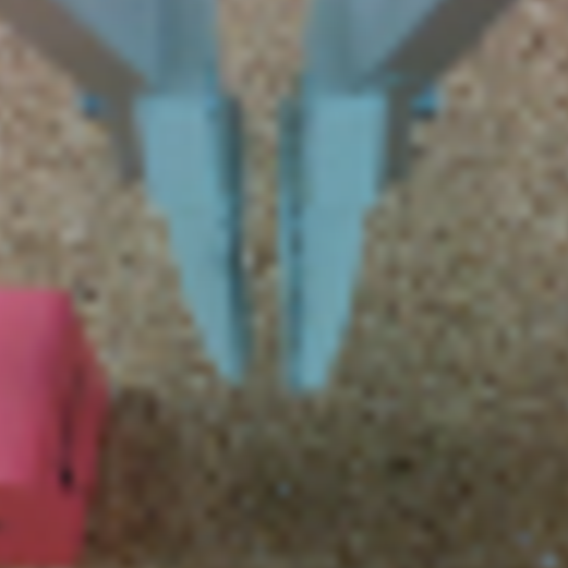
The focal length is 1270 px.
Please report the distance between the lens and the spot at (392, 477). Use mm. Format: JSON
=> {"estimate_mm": 218}
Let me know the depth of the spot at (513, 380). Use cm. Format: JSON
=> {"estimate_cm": 23}
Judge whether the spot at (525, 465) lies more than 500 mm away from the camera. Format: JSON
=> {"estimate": false}
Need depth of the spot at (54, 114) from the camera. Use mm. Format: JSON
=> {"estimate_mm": 272}
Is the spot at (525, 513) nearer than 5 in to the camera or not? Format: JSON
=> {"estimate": false}
